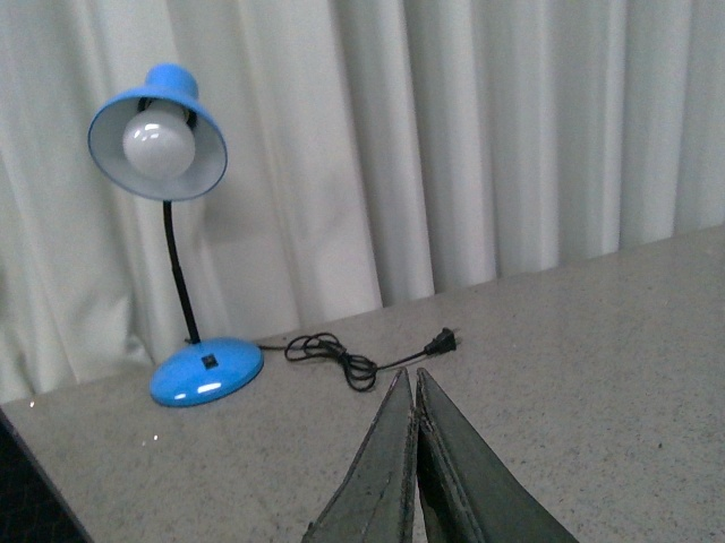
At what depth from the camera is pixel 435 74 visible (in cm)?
66.2

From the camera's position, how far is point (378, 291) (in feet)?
2.391

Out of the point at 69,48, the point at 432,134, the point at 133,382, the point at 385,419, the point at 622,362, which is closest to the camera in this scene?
the point at 385,419

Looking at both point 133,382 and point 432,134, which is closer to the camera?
point 133,382

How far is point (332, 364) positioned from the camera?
22.32 inches

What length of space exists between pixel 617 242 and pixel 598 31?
355 mm

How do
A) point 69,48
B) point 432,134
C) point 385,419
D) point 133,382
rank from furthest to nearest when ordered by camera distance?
point 432,134, point 133,382, point 69,48, point 385,419

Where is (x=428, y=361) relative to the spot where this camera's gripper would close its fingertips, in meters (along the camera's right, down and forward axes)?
(0.071, 0.079, 0.442)

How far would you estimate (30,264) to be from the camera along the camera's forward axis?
575 mm

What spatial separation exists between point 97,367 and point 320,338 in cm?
30.5

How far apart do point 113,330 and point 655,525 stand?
2.018 ft

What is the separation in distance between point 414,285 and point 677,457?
17.51 inches

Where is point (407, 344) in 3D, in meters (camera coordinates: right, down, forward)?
(0.058, 0.088, 0.591)

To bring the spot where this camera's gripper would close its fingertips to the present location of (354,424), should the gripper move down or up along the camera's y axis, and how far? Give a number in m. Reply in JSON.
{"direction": "down", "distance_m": 0.124}

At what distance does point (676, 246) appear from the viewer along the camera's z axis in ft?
2.555

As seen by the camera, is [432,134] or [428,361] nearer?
[428,361]

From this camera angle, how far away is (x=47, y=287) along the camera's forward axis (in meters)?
0.548

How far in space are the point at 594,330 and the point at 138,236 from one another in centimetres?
59.3

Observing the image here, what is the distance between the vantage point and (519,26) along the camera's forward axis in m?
0.660

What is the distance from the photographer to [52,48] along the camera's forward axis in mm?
503

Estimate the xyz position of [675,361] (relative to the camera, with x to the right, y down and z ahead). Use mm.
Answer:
(323, 88, 462)

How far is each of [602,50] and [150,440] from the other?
2.705 feet

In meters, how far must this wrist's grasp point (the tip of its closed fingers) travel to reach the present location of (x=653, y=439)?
0.368

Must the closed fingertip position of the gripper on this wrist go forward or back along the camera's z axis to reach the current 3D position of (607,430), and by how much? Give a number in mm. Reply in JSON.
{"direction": "forward", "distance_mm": 284}

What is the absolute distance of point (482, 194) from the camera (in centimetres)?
71.3

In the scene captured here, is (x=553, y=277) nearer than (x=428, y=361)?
No

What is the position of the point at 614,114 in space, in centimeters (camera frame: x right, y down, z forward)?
(40.3, -26.1, 71.7)
